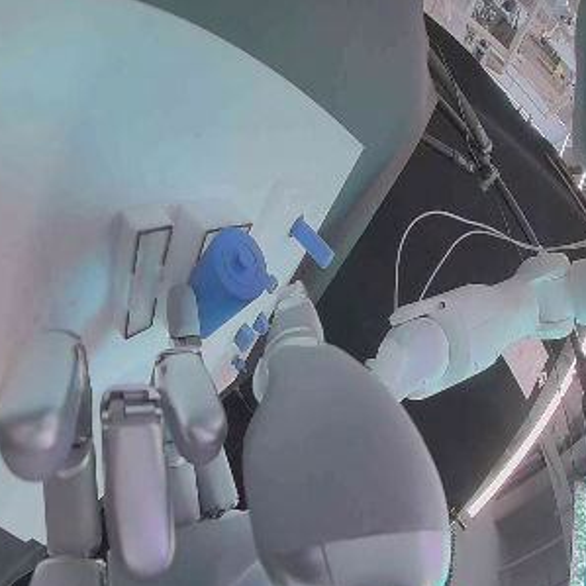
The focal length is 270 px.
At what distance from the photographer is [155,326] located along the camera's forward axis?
0.499 feet

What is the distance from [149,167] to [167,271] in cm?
4.1

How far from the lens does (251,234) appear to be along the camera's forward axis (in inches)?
7.60

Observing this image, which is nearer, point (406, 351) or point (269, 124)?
point (269, 124)

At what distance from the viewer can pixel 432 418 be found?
93.8 cm

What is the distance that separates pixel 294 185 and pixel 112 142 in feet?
0.488

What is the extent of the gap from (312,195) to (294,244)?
0.170 feet

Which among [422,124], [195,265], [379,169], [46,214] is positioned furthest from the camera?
[422,124]

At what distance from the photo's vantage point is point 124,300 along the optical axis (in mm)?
104

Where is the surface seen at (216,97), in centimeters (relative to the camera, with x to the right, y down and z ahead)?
(-2.8, -6.7, 9.9)

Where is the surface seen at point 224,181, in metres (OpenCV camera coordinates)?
(-0.034, -0.048, 0.135)

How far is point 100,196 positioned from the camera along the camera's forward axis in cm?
7.8

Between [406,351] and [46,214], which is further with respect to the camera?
[406,351]

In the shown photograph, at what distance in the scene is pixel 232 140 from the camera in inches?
4.81

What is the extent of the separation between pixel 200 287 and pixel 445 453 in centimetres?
115.4

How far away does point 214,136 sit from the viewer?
111mm

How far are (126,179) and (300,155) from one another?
13.0 centimetres

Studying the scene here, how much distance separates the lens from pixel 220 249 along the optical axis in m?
0.115

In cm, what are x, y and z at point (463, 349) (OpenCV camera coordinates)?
(22.5, 4.9, 31.1)

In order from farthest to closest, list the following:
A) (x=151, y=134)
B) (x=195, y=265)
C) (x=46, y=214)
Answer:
(x=195, y=265), (x=151, y=134), (x=46, y=214)

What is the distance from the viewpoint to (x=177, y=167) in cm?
10.3

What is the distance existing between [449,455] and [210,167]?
118.1cm

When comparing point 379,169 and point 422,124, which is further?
point 422,124
